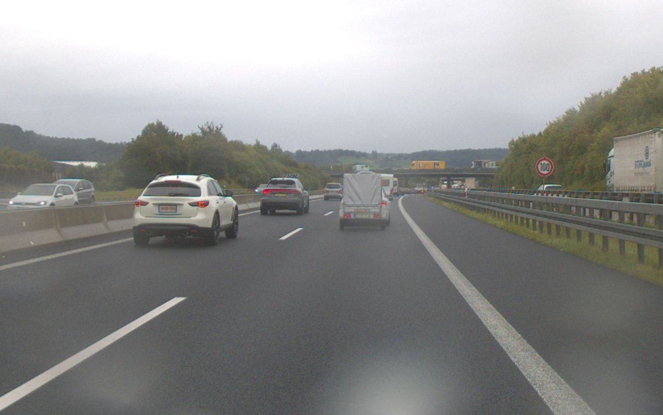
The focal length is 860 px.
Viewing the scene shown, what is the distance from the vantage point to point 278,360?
24.5 feet

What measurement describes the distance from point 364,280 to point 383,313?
3.55 meters

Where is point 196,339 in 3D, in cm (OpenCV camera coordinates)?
(-131, 123, 851)

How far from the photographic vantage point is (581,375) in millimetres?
6907

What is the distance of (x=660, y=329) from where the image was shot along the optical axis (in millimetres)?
9152

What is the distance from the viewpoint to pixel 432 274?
14334mm

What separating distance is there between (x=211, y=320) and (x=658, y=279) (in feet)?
25.5

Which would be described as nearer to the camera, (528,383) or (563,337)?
(528,383)

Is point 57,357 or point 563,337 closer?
point 57,357

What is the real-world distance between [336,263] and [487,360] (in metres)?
9.18

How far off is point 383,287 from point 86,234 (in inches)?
468

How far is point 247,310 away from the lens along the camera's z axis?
1039 centimetres

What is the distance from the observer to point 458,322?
31.2 feet

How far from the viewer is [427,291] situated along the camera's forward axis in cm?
1214

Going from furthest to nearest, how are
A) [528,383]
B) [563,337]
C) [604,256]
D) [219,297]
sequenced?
[604,256] > [219,297] > [563,337] > [528,383]

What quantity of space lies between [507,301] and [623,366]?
4039 mm

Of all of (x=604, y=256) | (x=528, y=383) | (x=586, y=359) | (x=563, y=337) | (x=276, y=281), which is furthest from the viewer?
(x=604, y=256)

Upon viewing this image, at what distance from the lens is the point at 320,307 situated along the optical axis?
34.9 feet

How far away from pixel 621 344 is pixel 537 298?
3.13m

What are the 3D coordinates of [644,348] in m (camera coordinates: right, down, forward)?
(2.95, 1.27, 7.98)

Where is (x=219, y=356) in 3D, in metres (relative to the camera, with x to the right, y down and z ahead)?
(-0.98, 1.24, 7.66)

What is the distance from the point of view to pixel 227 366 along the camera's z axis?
23.8ft

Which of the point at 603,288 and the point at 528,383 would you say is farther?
the point at 603,288
